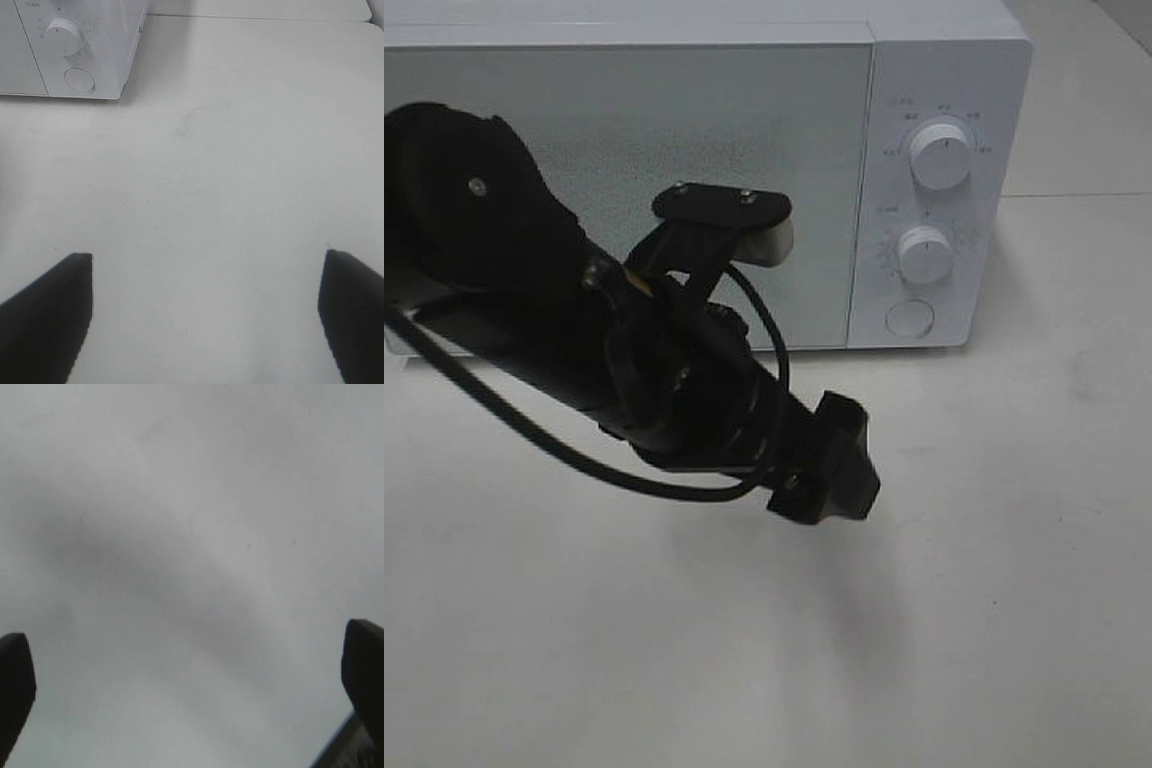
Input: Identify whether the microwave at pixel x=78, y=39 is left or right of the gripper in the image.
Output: left
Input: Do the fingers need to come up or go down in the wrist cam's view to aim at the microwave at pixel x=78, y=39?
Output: up
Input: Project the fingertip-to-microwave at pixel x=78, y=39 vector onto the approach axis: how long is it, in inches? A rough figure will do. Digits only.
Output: 14
